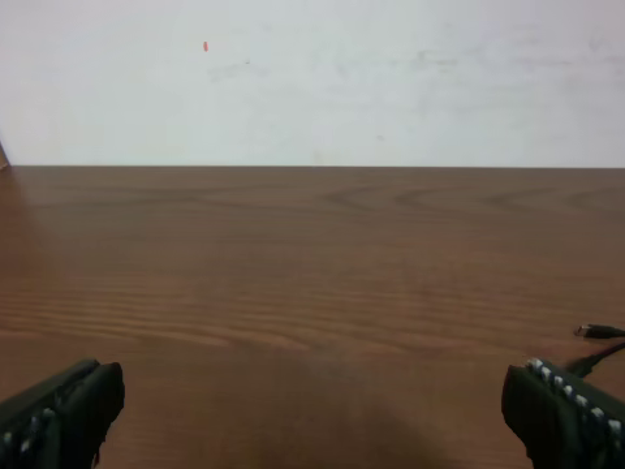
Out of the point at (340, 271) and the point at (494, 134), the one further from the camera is the point at (494, 134).
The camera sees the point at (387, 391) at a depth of 28.4cm.
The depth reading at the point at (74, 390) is 8.3cm.
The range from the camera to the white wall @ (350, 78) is 54.5cm.
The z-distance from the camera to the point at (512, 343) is 31.6cm.
